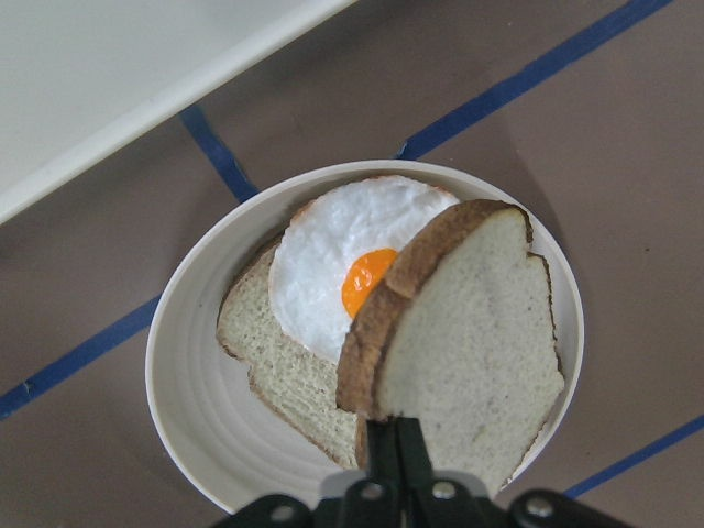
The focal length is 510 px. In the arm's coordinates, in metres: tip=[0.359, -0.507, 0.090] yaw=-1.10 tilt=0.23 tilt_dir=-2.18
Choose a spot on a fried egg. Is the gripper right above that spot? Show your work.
Fried egg: at (352, 264)
Spot straight below the gripper: (357, 323)
Offset right in the picture ≈ -0.006 m
Offset up in the picture ≈ 0.040 m
Picture right, in the arm's axes = (cos(yaw), sin(yaw)) = (cos(-1.10), sin(-1.10)) = (0.454, -0.891)
Picture up, in the arm's axes = (-sin(yaw), cos(yaw)) = (0.891, 0.454)
Move = offset right × picture right + offset up × picture up = -0.006 × (0.454, -0.891) + 0.040 × (0.891, 0.454) = (0.033, 0.024) m
New position = tip + move = (0.359, -0.507) + (0.033, 0.024) = (0.392, -0.483) m
Distance to move = √(0.033² + 0.024²) = 0.041 m
Lined up (within 0.02 m)? 0.041 ≥ 0.02, so no
